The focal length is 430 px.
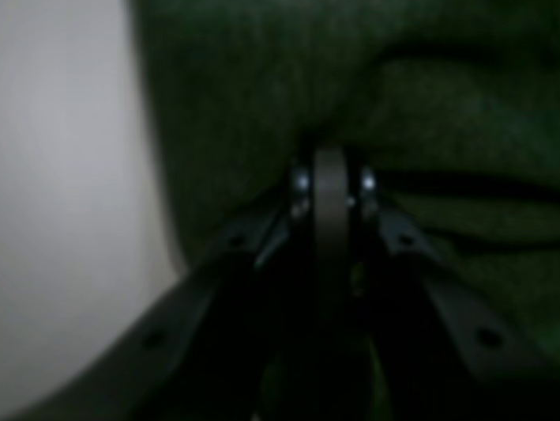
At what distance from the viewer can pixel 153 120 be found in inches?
5.01

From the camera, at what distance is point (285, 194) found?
0.102 metres

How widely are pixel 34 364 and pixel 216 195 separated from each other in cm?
6.7

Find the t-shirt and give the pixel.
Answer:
(445, 66)

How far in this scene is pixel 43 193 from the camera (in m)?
0.128

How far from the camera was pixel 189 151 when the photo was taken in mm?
125

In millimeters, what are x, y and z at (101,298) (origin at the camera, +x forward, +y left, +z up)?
(127, 49, -24)

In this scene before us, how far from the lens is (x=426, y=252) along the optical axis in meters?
0.080

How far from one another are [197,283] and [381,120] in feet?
0.241

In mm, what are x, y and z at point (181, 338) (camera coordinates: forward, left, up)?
(64, 14, -18)

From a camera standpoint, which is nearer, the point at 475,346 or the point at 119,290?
the point at 475,346

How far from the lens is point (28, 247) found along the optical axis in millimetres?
128

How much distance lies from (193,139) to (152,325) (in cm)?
6.8

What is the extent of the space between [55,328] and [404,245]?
0.325 feet

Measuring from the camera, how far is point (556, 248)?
12.7 centimetres

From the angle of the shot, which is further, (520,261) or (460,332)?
(520,261)

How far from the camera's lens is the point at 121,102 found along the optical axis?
13.0cm
